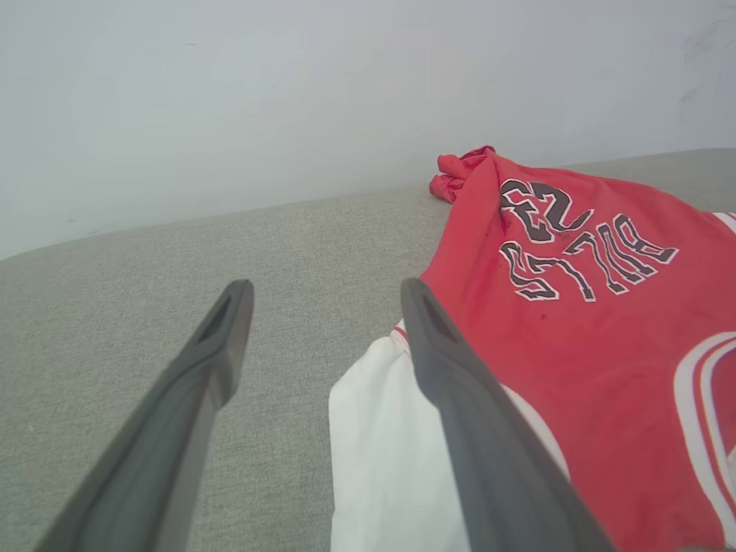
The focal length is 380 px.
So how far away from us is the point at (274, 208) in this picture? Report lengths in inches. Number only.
17.3
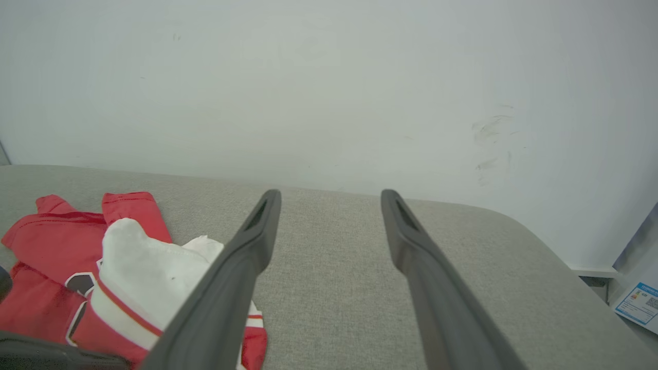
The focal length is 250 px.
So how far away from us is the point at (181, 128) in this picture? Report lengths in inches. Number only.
24.9
